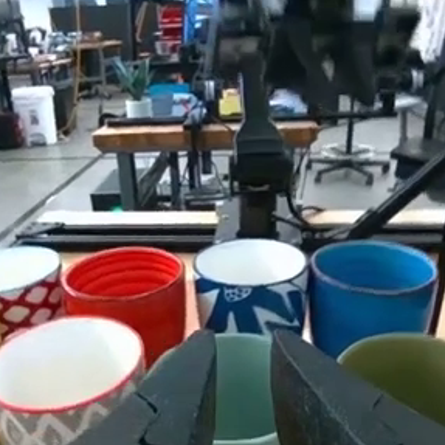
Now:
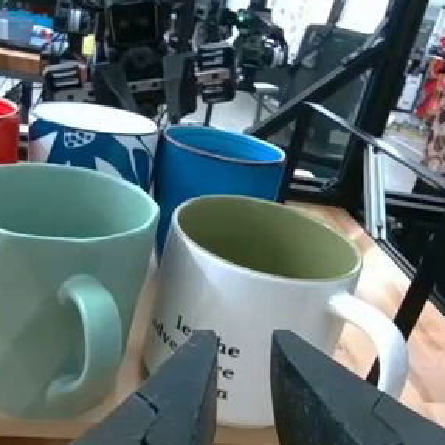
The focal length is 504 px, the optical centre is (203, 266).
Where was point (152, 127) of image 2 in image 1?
[301, 265]
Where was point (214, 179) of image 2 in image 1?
[368, 311]
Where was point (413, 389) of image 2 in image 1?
out of view
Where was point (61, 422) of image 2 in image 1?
out of view
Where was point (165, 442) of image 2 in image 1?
on the gripper
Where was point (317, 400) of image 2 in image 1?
on the gripper
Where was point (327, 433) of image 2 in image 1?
on the gripper
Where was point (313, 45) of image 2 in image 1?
out of view
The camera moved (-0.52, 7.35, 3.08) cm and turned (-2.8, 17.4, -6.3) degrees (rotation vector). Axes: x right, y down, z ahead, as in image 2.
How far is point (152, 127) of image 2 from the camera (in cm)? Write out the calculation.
In image 1: (301, 265)
Lens distortion: small
Corrected for the turn = (301, 265) rotated by (2.8, -17.4, 6.3) degrees = (148, 243)
Disparity in y = 243 - 127 = 116 px
Pixels from centre = 243 - 266 = -23 px
Depth = (focal length × move down - pixels from centre × move ahead) / disparity = (504 × 7.35 - (-23) × 3.08) / 116 = (3704.4 - (-70.84)) / 116 = 3775.24 / 116 = 32.5 cm
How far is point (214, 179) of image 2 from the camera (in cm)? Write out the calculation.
In image 1: (368, 311)
Lens distortion: small
Corrected for the turn = (368, 311) rotated by (2.8, -17.4, 6.3) degrees = (205, 293)
Disparity in y = 293 - 179 = 114 px
Pixels from centre = 293 - 266 = 27 px
Depth = (focal length × move down - pixels from centre × move ahead) / disparity = (504 × 7.35 - 27 × 3.08) / 114 = (3704.4 - 83.16) / 114 = 3621.24 / 114 = 31.8 cm
